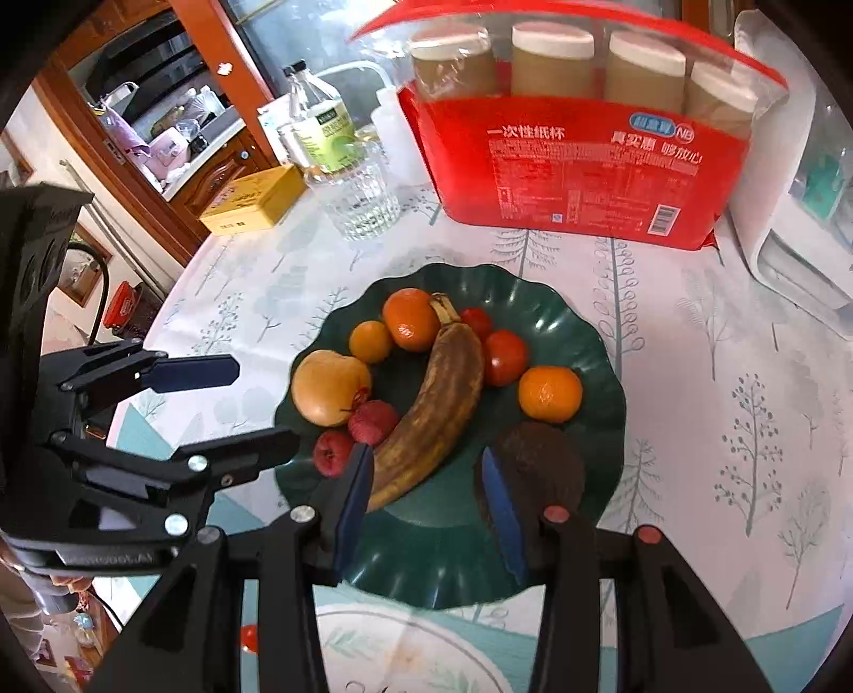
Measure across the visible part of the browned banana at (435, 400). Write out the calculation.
Actual size ≈ 11.5 cm
Opposite edges: (400, 498), (464, 322)
Apparent size = √((464 − 400)² + (498 − 322)²) = 187 px
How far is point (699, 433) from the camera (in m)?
0.173
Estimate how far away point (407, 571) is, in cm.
17.3
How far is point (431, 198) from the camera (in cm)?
34.0
